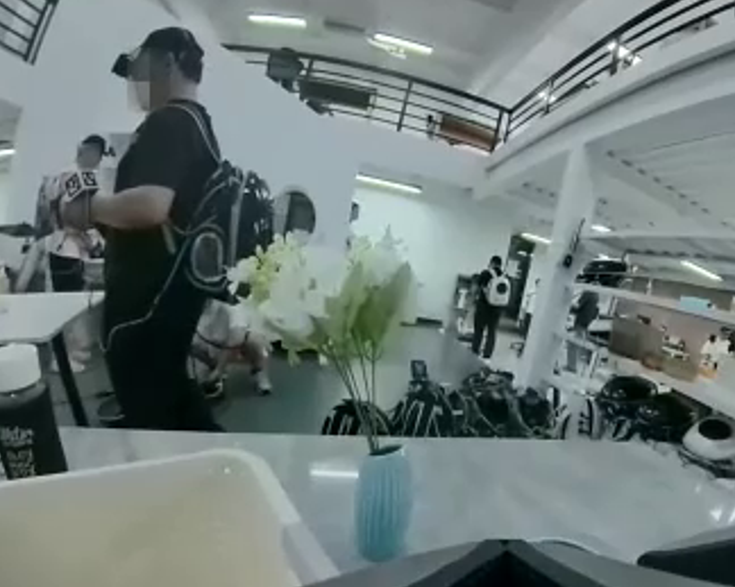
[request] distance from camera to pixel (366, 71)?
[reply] 446.6 cm
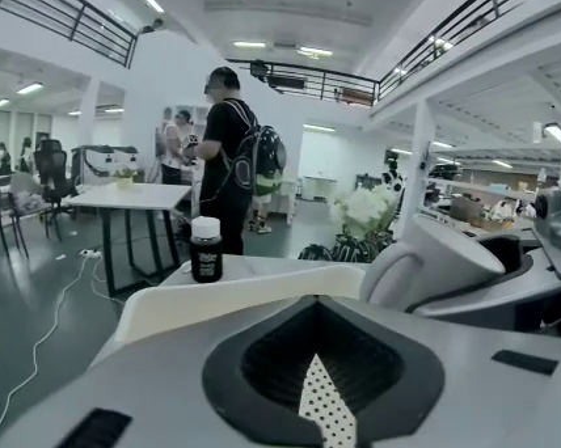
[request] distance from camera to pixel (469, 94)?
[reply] 163.0 cm
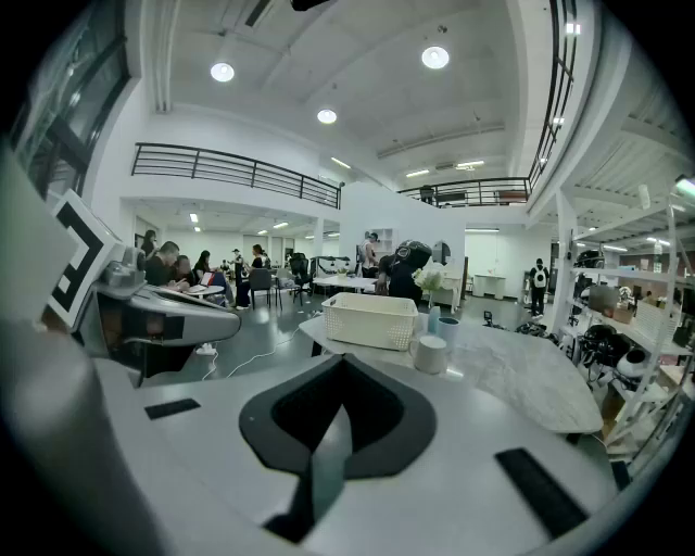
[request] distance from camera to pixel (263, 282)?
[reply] 291.7 cm
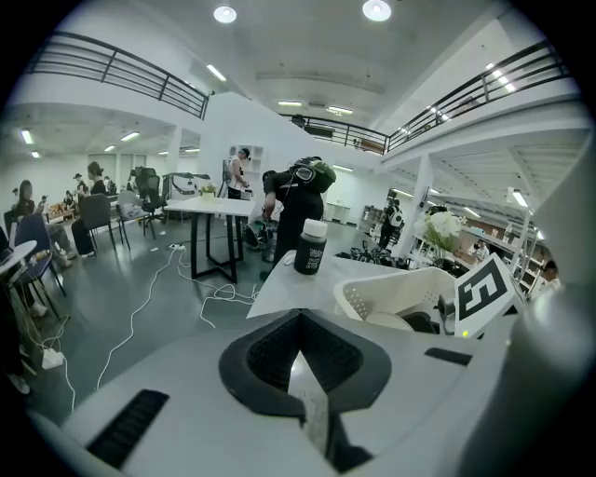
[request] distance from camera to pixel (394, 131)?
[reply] 326.6 cm
